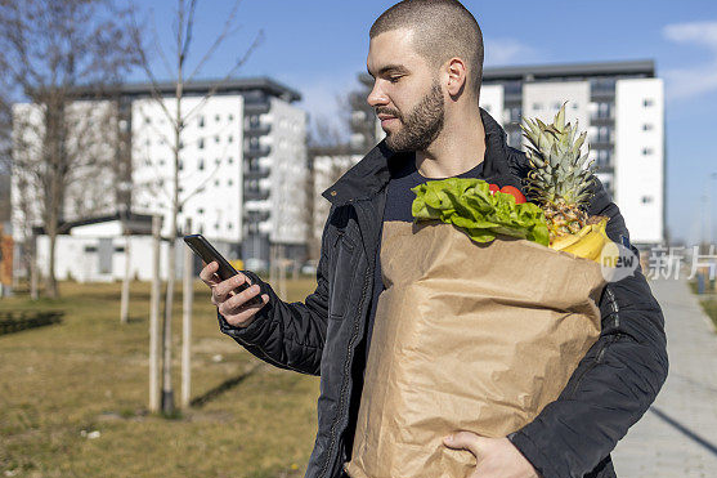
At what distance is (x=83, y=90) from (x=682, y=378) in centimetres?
2154

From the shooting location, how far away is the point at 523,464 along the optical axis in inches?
63.4

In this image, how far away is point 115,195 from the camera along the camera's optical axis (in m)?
40.2

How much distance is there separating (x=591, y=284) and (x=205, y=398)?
10050 millimetres

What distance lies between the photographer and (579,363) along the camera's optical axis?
1.76 meters

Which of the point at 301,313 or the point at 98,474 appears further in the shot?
the point at 98,474

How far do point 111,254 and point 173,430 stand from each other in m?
54.2

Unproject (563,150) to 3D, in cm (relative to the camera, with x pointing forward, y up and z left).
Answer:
(189, 21, -48)

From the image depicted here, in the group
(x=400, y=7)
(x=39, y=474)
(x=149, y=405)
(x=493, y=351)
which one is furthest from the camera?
(x=149, y=405)

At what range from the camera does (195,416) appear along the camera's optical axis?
9864 millimetres

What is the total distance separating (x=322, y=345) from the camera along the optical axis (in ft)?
8.37

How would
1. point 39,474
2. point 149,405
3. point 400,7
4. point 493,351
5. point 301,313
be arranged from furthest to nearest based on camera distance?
point 149,405 > point 39,474 > point 301,313 > point 400,7 > point 493,351

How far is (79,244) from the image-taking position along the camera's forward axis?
61276mm

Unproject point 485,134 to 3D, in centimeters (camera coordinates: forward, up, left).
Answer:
(237, 30, -37)

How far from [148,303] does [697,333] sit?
1837 centimetres

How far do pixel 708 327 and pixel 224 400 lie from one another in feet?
54.6

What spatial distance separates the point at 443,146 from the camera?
7.44ft

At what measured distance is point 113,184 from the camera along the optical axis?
38360 mm

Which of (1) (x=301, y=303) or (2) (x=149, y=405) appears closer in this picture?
(1) (x=301, y=303)

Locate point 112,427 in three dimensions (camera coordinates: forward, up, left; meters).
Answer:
(9.13, -2.11, 2.76)

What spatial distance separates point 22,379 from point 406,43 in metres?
11.8

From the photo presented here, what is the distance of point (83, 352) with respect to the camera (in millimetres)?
15534

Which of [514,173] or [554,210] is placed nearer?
[554,210]
